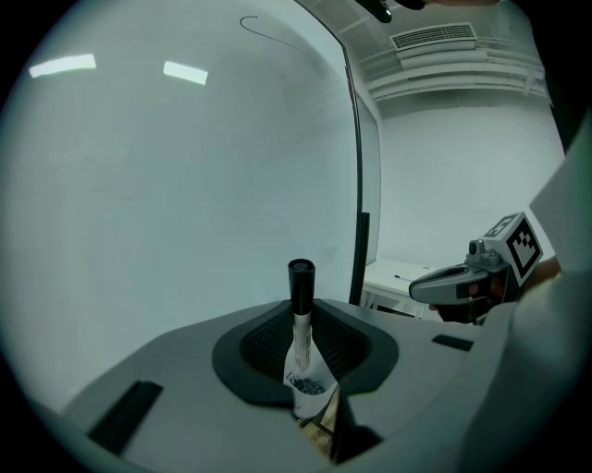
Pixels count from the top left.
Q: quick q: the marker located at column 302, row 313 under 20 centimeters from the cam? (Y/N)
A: Y
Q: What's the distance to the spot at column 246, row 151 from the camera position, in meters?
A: approx. 0.101 meters
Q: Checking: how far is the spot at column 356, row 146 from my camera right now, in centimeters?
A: approx. 24.7 centimeters
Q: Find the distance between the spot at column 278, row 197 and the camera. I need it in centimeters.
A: approx. 12.9 centimeters
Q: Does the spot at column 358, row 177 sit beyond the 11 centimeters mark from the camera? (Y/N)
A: Y
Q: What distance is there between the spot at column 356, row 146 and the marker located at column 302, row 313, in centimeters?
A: approx. 30.8 centimeters
